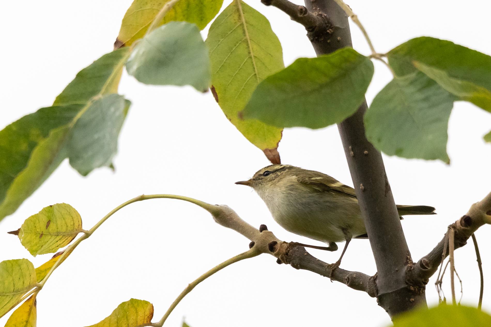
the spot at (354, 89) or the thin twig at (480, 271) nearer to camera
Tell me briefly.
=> Looks like the spot at (354, 89).
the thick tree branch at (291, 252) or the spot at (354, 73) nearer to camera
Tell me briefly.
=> Looks like the spot at (354, 73).
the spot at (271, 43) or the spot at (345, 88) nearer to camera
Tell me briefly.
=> Looks like the spot at (345, 88).
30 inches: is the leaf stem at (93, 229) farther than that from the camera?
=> no
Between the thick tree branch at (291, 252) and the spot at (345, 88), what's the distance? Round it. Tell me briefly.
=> Looks like 7 inches.
